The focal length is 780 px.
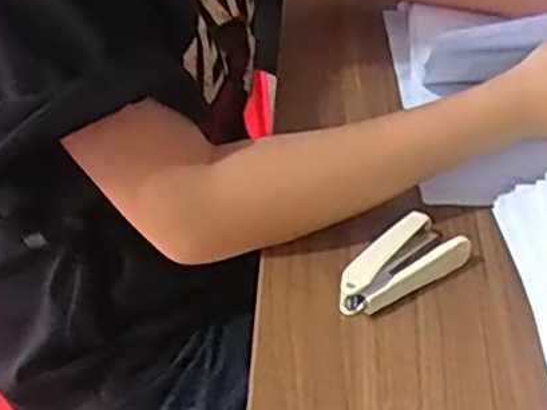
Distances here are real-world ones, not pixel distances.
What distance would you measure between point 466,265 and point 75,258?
1.073 feet

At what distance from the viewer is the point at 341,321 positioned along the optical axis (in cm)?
46.2

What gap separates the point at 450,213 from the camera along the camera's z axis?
545 mm

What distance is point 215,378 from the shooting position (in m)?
0.682

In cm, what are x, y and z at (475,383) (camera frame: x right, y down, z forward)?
(11.2, 9.9, 43.0)

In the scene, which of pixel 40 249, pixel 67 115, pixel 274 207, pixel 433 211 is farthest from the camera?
pixel 40 249

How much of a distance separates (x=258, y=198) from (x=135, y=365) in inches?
10.94

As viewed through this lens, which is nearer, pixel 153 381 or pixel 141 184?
pixel 141 184

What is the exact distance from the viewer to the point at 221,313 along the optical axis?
685mm

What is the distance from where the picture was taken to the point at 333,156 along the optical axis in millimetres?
477

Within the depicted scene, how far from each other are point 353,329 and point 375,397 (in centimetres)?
5.0

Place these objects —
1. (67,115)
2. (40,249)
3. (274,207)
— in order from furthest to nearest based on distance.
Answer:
1. (40,249)
2. (274,207)
3. (67,115)

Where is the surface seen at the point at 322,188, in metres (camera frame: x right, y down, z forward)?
(0.031, -0.010, 0.488)

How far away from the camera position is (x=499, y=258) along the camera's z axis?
1.662 ft

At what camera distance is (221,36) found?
65.0 cm

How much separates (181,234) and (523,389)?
0.216 meters

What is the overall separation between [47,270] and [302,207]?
0.271m

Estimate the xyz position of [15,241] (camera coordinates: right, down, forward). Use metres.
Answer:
(-0.216, 0.030, 0.649)

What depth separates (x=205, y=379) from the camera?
681 millimetres

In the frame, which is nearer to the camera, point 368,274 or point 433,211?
point 368,274

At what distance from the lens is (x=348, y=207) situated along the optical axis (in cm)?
50.5

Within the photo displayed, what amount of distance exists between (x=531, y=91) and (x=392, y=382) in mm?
208

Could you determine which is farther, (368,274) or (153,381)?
(153,381)
